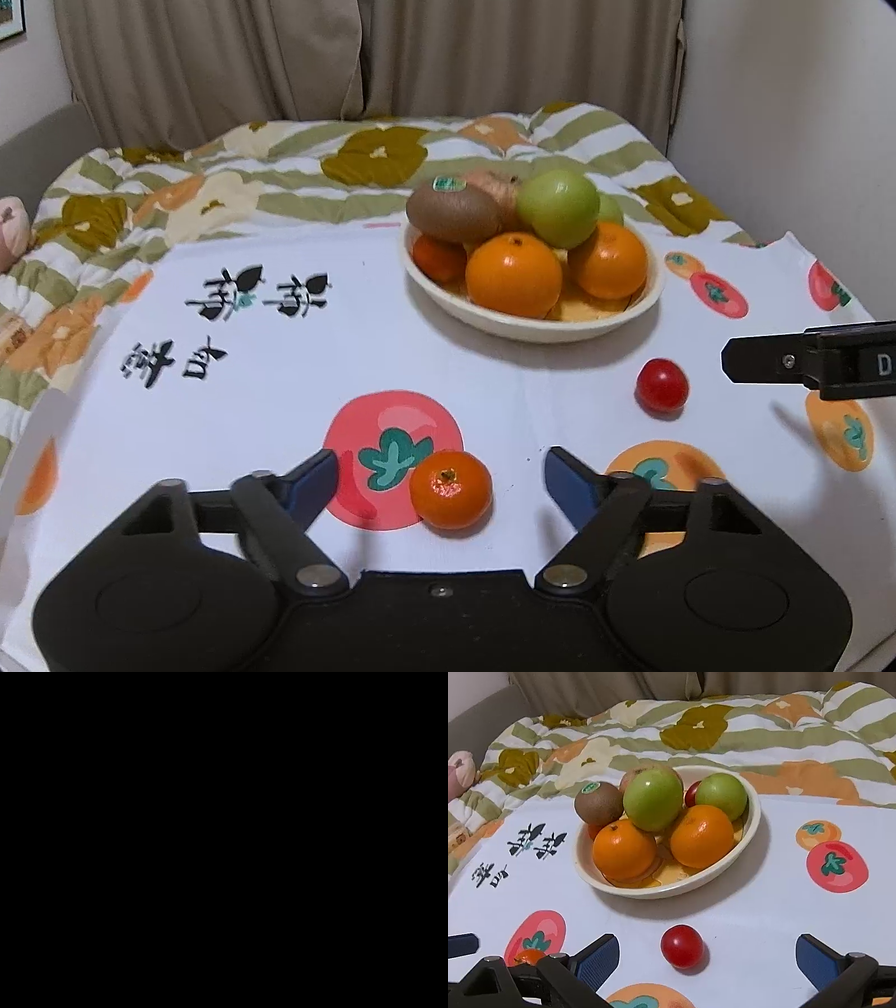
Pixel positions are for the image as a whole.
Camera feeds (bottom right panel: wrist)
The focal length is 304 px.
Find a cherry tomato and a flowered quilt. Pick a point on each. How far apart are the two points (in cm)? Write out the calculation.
Cherry tomato: at (682, 946), depth ≈ 21.4 cm
Flowered quilt: at (741, 726), depth ≈ 80.2 cm
Offset across the image ≈ 47.8 cm
Depth offset = 80.2 - 21.4 = 58.8 cm
Straight-line distance = √(offset across the image² + depth offset²) = √(47.8² + 58.8²) = 75.8 cm
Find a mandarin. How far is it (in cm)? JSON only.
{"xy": [528, 956], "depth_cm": 22.1}
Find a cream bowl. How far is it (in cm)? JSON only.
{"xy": [748, 835], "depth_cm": 26.0}
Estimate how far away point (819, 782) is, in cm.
62.5
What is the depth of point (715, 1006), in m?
0.201
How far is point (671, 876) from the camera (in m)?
0.285
